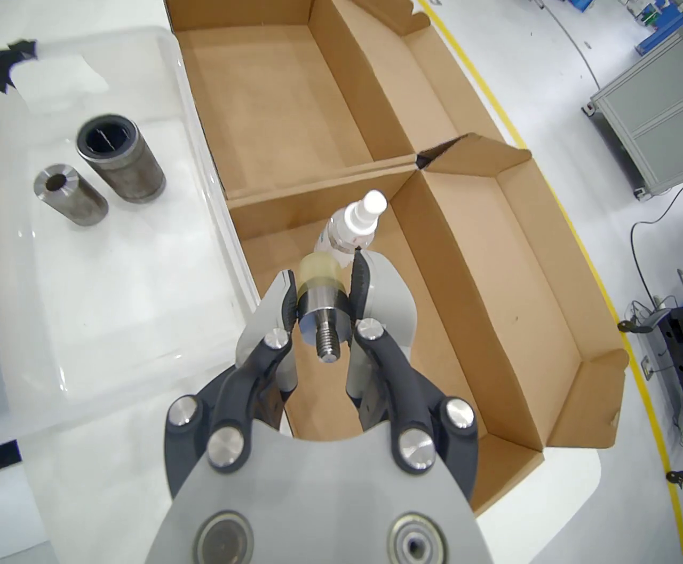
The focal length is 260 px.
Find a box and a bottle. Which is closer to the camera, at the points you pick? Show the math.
Box: at (518, 334), depth ~ 27.0 cm
Bottle: at (352, 226), depth ~ 18.5 cm
Comparison: 18.5 < 27.0
Closer: bottle
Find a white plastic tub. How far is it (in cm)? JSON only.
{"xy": [136, 302], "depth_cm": 23.9}
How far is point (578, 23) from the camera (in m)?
2.51
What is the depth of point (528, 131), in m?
1.50
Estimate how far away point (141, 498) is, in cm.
19.8
